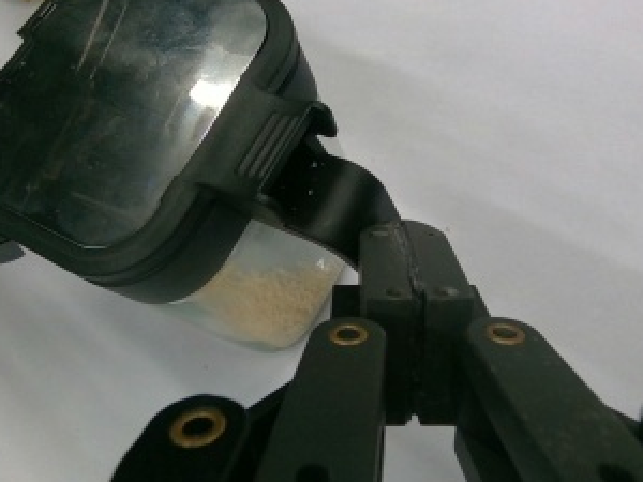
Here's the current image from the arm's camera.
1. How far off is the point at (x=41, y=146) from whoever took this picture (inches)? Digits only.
4.4
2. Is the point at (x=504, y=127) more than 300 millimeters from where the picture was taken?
no
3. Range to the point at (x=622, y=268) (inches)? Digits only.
5.4
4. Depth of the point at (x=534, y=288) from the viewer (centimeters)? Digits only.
14.5
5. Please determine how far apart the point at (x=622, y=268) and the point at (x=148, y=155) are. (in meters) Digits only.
0.138
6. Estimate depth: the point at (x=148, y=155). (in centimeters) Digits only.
10.1
